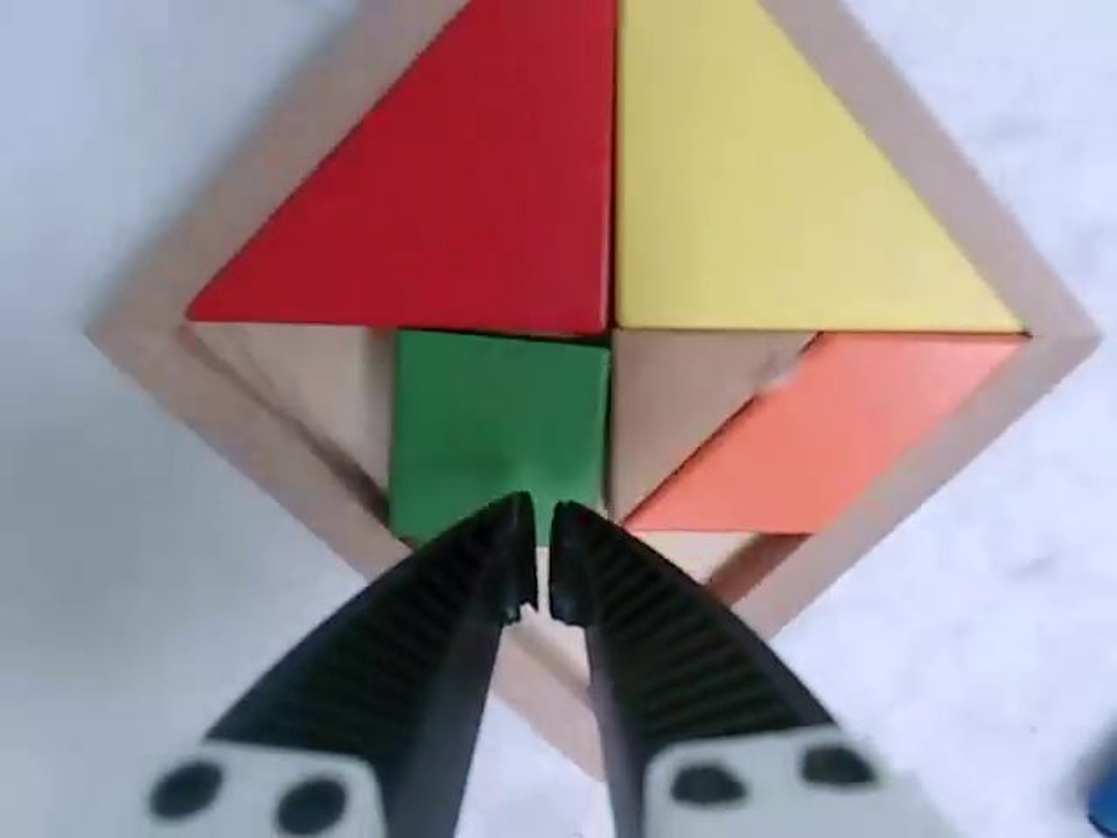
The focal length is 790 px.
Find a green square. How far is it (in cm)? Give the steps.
Pixel: (498, 428)
Edge pixels: (393, 436), (606, 445)
Size in the image = sqrt((606 - 393)^2 + (445 - 436)^2) = 213 px
True size ≈ 3.7 cm
Distance from the camera = focal length * true size / size in the image = 790 * 3.7 / 213 = 13.7 cm
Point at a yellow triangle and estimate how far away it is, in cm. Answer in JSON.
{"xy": [768, 194], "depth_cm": 12.8}
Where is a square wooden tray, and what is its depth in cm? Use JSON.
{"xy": [142, 337], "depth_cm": 13.5}
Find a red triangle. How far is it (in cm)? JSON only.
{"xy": [445, 194], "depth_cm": 12.7}
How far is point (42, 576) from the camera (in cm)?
14.7
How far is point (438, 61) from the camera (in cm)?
12.3
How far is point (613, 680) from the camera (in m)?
0.09
